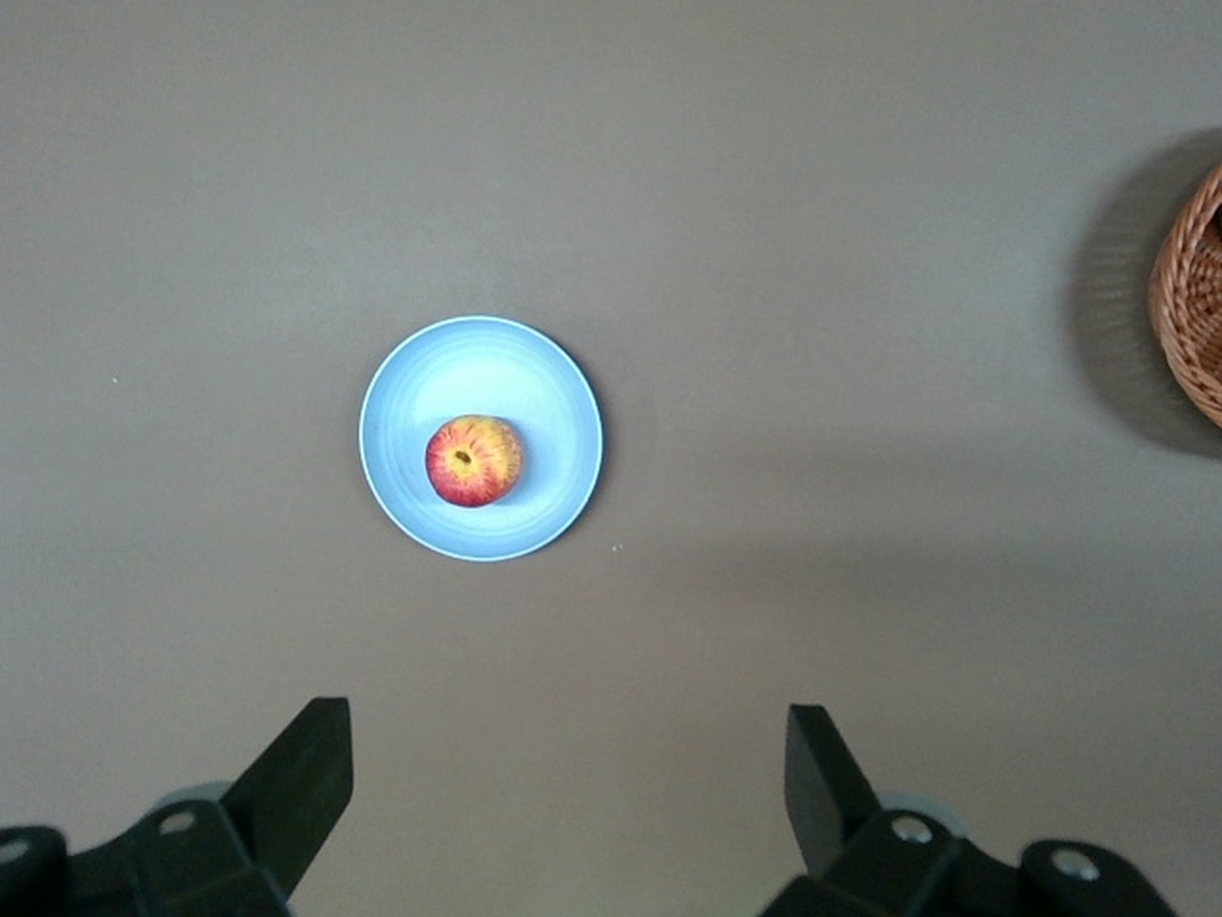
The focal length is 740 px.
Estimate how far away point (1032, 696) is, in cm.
62.8
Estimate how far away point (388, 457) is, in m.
0.616
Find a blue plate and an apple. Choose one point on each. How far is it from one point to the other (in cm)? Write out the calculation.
Blue plate: pixel (472, 363), depth ≈ 60.8 cm
Apple: pixel (472, 453), depth ≈ 56.3 cm
Difference across the image ≈ 7.5 cm
Depth difference = 60.8 - 56.3 = 4.5 cm
Straight-line distance = sqrt(difference across the image^2 + depth difference^2) = sqrt(7.5^2 + 4.5^2) = 8.7 cm
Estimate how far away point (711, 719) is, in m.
0.646
